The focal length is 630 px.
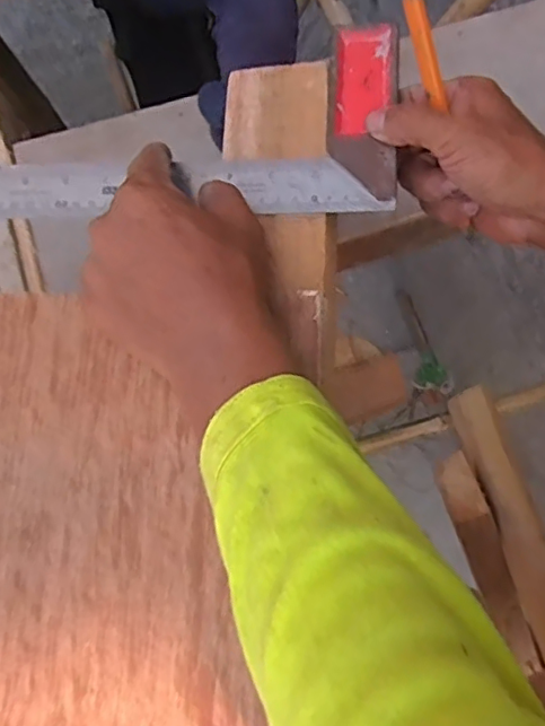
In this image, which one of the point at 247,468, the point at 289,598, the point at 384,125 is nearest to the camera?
the point at 289,598

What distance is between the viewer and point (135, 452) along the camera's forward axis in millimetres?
332

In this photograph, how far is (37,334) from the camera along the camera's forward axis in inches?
14.36

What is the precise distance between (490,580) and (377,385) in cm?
26.5

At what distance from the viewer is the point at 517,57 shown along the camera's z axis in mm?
625

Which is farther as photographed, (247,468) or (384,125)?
(384,125)

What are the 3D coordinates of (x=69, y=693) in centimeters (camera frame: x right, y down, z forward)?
(-9.0, 15.1, 31.1)

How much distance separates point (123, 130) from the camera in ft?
2.175

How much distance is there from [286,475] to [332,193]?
0.186 m

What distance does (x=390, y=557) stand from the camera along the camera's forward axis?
0.706ft

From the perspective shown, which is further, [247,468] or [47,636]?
[47,636]

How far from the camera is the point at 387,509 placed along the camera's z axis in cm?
23.5

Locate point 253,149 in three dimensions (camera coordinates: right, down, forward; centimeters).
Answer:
(-0.9, -12.7, 37.8)

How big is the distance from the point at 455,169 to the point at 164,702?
29.5 cm

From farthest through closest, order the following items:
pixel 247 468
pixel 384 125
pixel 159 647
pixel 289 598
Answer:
pixel 384 125
pixel 159 647
pixel 247 468
pixel 289 598

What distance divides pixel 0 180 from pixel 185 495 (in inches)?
9.22

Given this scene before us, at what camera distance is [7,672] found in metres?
0.322

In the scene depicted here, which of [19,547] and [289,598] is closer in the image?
[289,598]

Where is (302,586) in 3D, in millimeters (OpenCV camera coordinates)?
(11, 72, 208)

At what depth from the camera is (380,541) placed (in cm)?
21.9

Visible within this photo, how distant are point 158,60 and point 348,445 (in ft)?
3.550

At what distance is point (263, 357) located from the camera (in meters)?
0.282

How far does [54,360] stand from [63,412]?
0.029 metres
